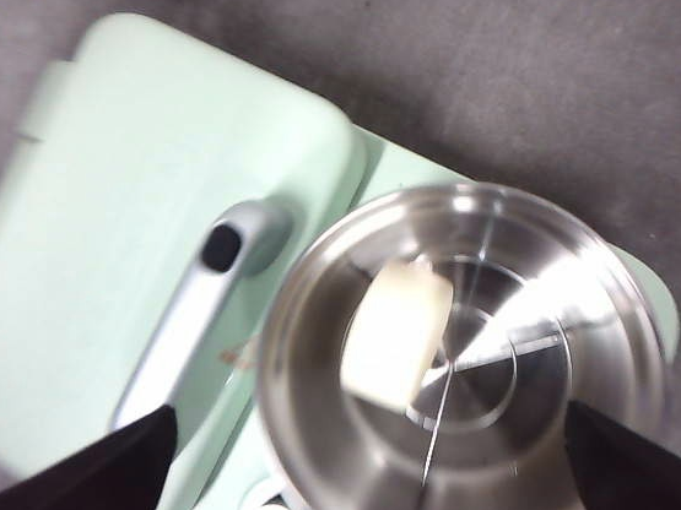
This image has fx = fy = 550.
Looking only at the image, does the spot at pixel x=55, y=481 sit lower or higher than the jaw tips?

Lower

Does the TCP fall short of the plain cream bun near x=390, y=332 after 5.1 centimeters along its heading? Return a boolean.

True

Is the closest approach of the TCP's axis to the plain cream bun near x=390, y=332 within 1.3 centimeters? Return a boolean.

False

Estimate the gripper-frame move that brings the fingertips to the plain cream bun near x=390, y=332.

Right 0.7 centimeters, down 2.4 centimeters and forward 9.4 centimeters

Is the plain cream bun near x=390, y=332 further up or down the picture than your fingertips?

Up

